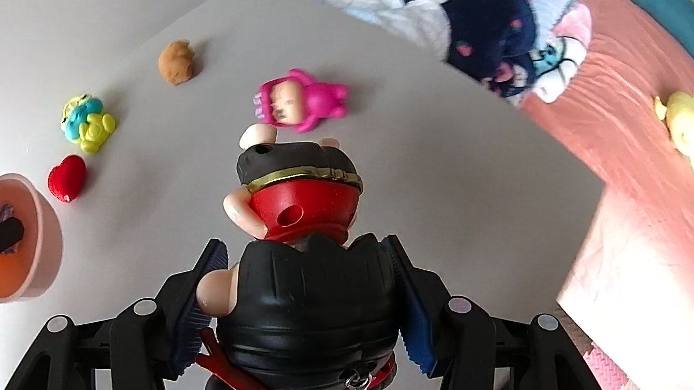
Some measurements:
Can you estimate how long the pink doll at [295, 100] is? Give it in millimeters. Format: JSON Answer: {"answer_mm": 63}
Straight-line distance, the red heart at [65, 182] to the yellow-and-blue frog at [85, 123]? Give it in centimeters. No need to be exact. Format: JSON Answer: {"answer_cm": 7}
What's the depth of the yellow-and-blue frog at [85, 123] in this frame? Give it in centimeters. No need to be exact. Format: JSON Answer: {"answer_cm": 27}
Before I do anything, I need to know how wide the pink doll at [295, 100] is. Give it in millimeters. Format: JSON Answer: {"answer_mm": 39}
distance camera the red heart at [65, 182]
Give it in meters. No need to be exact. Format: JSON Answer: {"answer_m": 0.24}
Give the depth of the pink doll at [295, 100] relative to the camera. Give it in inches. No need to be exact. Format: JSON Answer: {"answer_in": 8}
